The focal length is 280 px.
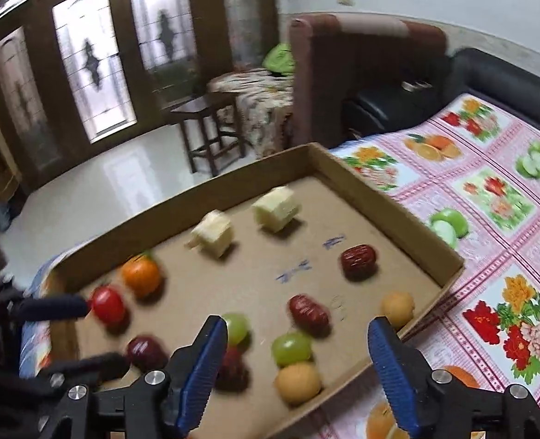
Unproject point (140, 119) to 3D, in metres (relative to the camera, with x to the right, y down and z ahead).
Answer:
(-1.393, -1.089, 2.695)

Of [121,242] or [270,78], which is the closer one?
[121,242]

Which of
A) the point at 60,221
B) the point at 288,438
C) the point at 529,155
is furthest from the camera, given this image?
the point at 60,221

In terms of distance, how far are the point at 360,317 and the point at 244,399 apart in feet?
0.326

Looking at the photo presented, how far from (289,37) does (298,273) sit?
4.154 ft

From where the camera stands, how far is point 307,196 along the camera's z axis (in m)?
0.290

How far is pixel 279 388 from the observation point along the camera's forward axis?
146 mm

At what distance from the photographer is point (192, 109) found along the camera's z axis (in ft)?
5.232

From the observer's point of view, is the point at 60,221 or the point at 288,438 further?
the point at 60,221

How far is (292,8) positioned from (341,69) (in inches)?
82.15

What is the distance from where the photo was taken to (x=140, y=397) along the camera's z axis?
60mm

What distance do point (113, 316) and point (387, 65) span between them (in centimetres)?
150.9

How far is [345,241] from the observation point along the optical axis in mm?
241

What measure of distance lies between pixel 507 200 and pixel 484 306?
17.1 centimetres

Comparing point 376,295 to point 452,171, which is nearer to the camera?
point 376,295

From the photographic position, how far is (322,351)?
173mm

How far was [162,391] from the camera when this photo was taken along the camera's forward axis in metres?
0.065

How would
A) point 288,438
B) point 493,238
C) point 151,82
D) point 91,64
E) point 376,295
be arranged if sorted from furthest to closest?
1. point 151,82
2. point 91,64
3. point 493,238
4. point 376,295
5. point 288,438

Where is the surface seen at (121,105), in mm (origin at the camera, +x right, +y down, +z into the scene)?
(-1549, -1205, 2498)

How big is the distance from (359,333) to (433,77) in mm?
1625

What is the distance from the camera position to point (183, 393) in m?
0.066

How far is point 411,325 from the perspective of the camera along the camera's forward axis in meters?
0.144

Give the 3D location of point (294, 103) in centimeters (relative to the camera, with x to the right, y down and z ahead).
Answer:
(11.4, -58.9, 135.0)
